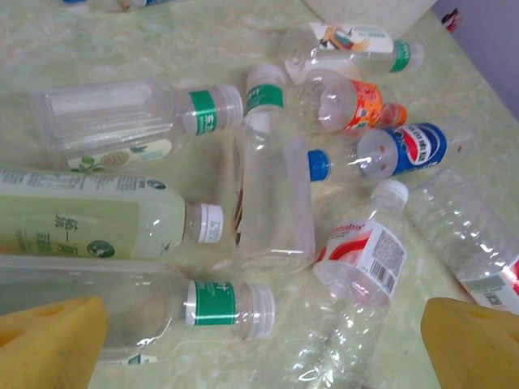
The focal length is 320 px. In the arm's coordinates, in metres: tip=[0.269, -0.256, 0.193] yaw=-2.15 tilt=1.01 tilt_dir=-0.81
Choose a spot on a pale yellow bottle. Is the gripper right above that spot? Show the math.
Pale yellow bottle: at (123, 216)
Where the gripper would land: (195, 323)
Error right in the image ≈ -0.054 m
Error up in the image ≈ 0.060 m
Image right, in the arm's axes = (cos(yaw), sin(yaw)) = (cos(-2.15), sin(-2.15)) = (-0.547, -0.837)
Image up, in the arm's axes = (-sin(yaw), cos(yaw)) = (0.837, -0.547)
Move = error right × image right + error up × image up = -0.054 × (-0.547, -0.837) + 0.060 × (0.837, -0.547) = (0.080, 0.012) m
Target = tip + move = (0.269, -0.256) + (0.080, 0.012) = (0.349, -0.244) m
Distance to move = √(0.080² + 0.012²) = 0.081 m
Lined up (within 0.02 m)? 0.081 ≥ 0.02, so no
